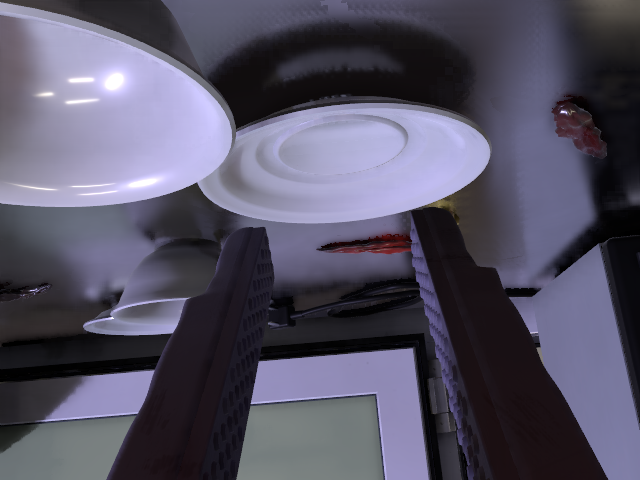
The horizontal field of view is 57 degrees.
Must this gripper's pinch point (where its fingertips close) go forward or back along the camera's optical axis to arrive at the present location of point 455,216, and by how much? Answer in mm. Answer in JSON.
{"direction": "forward", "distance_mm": 267}

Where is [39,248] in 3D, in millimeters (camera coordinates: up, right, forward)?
(-6, -207, 436)

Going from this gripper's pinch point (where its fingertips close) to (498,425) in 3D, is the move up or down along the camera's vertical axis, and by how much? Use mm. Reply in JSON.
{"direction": "down", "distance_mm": 26}

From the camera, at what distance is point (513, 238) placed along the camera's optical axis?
52.0 cm

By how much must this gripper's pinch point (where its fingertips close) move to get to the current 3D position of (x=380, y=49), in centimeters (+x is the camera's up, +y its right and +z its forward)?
(7.5, 1.7, 5.9)

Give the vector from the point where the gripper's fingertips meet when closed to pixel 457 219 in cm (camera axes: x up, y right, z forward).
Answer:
(1.6, 9.5, 26.7)

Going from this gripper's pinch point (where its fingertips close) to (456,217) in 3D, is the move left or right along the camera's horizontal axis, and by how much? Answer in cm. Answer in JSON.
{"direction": "right", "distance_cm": 9.5}

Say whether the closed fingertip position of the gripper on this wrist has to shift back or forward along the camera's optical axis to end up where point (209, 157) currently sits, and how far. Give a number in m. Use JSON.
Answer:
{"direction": "forward", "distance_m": 0.022}

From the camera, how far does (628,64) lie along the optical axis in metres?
0.252

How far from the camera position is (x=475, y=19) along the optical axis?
0.701ft

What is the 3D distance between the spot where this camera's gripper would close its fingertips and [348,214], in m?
0.187

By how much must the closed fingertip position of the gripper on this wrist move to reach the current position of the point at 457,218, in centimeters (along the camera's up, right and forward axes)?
(1.7, 9.5, 26.7)

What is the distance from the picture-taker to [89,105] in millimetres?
209

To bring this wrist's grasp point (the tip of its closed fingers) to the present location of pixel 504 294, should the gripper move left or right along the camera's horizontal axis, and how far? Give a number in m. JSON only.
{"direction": "right", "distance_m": 0.031}

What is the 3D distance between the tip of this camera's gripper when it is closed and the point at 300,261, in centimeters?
37.1

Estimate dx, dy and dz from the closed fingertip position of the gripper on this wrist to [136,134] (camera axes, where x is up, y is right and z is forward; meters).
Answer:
(0.038, -0.070, 0.039)

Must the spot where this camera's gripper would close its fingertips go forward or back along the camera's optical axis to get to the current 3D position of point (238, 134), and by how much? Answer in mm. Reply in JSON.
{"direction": "forward", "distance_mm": 71}
